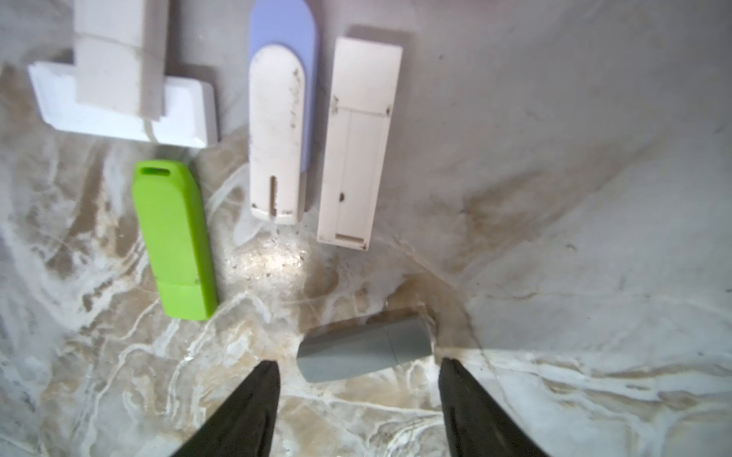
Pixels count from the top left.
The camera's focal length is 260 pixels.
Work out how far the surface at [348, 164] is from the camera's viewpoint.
0.078 m
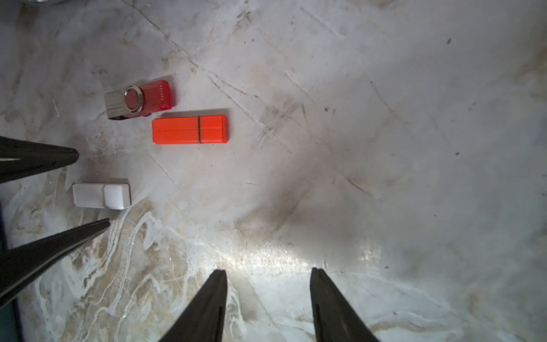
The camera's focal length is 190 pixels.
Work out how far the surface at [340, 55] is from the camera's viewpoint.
0.107 m
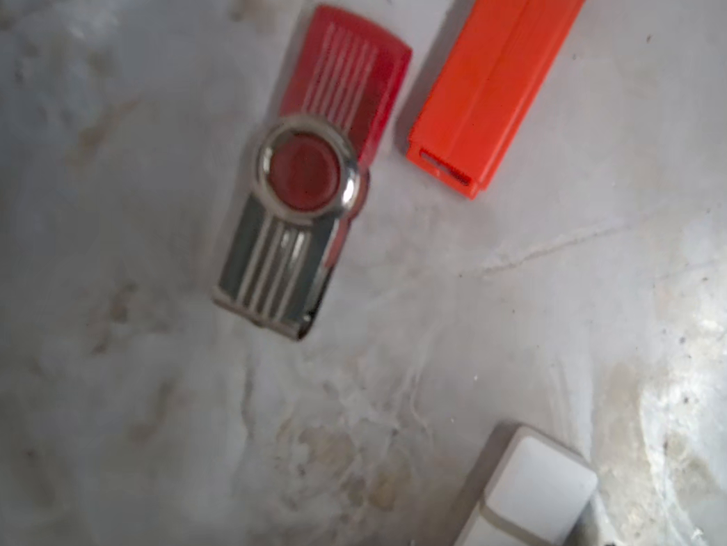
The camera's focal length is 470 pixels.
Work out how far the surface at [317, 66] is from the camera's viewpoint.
0.085 m
